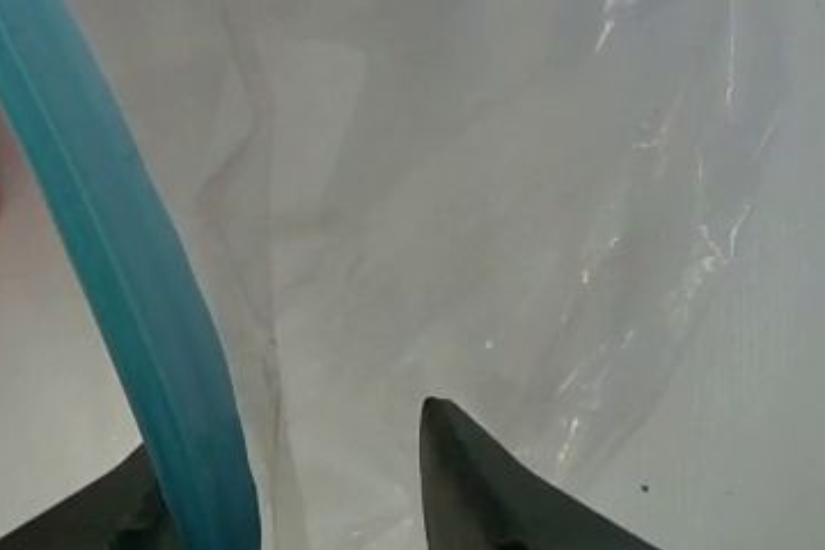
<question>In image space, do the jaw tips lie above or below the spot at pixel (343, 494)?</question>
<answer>above</answer>
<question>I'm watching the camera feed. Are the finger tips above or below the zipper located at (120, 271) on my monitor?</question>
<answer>below</answer>
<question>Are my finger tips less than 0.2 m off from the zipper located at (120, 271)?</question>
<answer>yes</answer>
